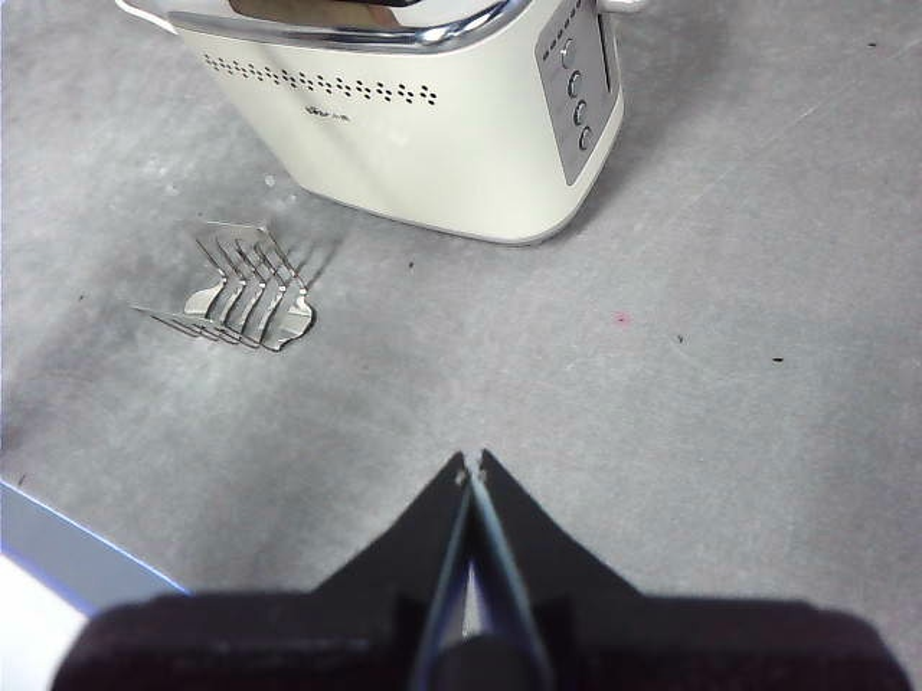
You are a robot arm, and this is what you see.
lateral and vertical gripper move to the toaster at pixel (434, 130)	left by 21 mm and up by 53 mm
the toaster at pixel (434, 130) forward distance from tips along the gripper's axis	263 mm
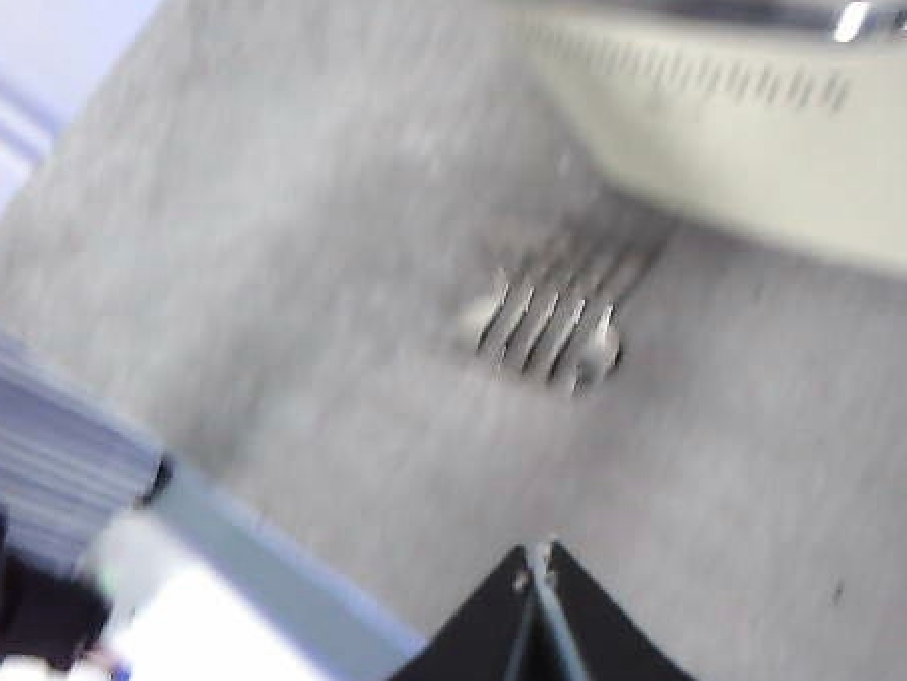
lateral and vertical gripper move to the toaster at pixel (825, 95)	right by 103 mm and up by 53 mm
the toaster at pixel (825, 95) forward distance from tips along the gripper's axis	243 mm
